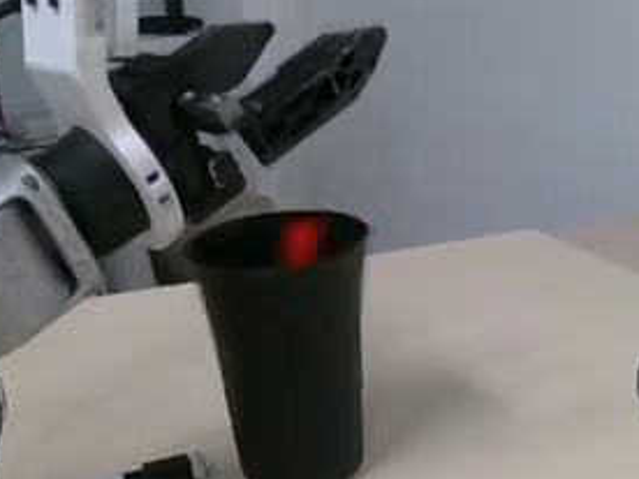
The surface at column 202, row 93 and the black cap near column 170, row 473: which of them is farther from the lens?
Answer: The black cap near column 170, row 473.
Tell me the distance from the camera to the surface at column 355, row 42.
Answer: 39.8 cm.
What depth does the camera see the surface at column 225, row 45 at?
Answer: 36.6 cm.
Give the depth of the surface at column 130, row 214 relative to the camera.
Answer: 33.9 cm.
Say the depth of the surface at column 285, row 100.
Answer: 38.4 cm.
Please tell me the depth of the surface at column 191, row 100 as seen from the camera.
Answer: 35.3 cm.
Estimate depth: the surface at column 327, row 364.
Answer: 38.9 cm.
